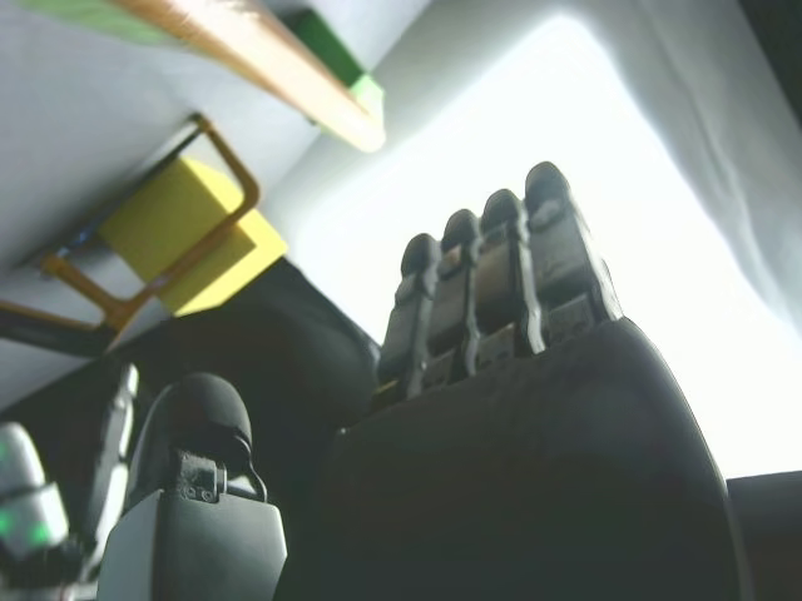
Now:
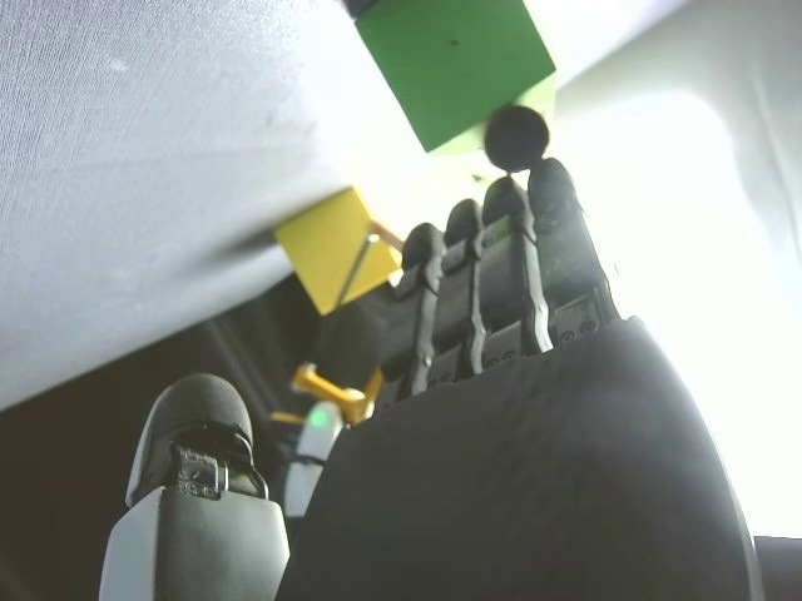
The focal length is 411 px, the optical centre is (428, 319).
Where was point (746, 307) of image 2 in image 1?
[667, 238]
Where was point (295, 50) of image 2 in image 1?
out of view
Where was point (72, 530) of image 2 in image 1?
out of view
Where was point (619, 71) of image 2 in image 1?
out of view
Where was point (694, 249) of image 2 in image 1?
[604, 185]
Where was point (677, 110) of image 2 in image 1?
[556, 31]
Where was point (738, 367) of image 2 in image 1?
[671, 304]
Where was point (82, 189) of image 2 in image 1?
out of view
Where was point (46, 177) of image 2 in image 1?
out of view
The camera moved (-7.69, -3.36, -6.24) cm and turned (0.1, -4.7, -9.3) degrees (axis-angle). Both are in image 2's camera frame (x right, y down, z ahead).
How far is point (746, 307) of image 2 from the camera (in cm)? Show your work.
Same point in image 1: (667, 238)
Lens distortion: small
Corrected for the turn = (667, 238) rotated by (-0.1, 4.7, 9.3) degrees = (725, 279)
Disparity in y = 279 − 307 = -28 px
Pixels from centre = 279 − 319 = -40 px
Depth = (focal length × move down − pixels from centre × move ahead) / disparity = (411 × (-3.36) − (-40) × (-6.24)) / (-28) = (-1380.96 − 249.6) / (-28) = -1630.56 / (-28) = 58.2 cm
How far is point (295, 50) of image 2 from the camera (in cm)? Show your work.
Same point in image 1: out of view, so can't triangulate
Depth by eye ≈ 16.7 cm
